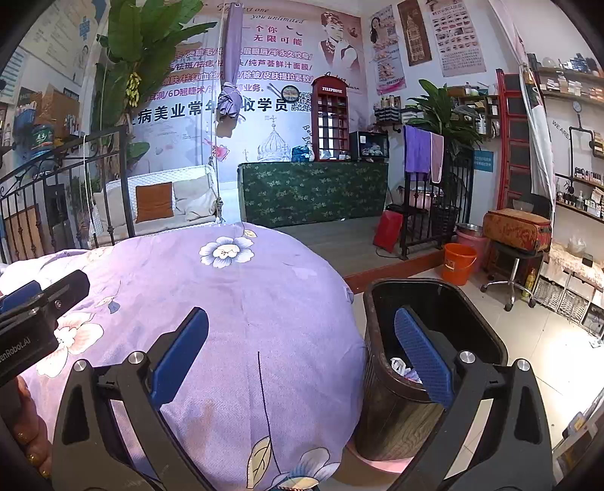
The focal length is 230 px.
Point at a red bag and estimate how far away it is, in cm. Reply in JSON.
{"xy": [389, 230], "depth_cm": 182.7}
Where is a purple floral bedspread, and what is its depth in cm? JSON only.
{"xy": [242, 302], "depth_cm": 31.9}
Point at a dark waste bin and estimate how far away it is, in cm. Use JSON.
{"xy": [400, 400], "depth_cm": 21.3}
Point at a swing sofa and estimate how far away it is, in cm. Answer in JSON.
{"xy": [166, 204], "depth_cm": 177.8}
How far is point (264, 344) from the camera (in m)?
0.237
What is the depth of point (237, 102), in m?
2.116
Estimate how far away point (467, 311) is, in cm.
33.8
